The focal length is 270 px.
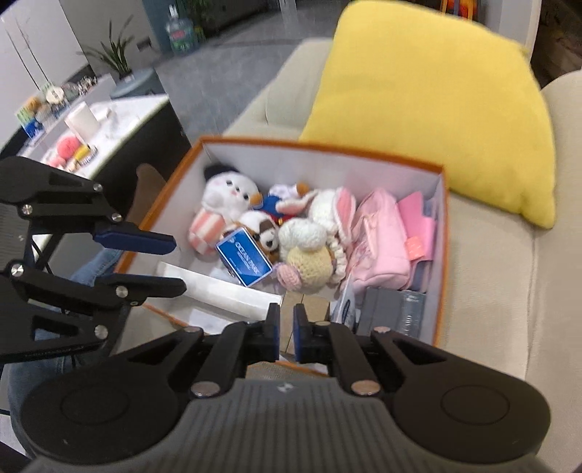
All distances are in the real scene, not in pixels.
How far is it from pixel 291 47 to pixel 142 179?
1874 millimetres

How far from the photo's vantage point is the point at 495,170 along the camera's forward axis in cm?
29.1

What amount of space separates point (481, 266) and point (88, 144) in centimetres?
102.3

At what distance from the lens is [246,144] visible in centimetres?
30.2

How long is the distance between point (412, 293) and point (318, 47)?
1.955 ft

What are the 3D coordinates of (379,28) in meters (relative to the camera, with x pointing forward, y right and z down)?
(0.330, 0.153, -0.366)

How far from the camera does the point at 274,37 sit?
6.220ft

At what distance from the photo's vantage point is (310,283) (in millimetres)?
271

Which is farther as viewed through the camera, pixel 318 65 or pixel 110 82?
pixel 110 82

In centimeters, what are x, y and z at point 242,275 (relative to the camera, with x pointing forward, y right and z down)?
(29.0, -5.0, 3.1)

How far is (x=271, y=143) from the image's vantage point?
11.43 inches

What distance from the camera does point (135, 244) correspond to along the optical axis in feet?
0.57

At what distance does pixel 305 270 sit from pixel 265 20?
3330mm

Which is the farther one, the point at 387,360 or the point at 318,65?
the point at 318,65

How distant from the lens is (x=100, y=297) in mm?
127

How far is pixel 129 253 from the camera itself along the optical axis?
0.25 metres

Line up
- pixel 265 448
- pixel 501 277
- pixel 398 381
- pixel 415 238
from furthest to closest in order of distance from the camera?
pixel 501 277, pixel 415 238, pixel 398 381, pixel 265 448
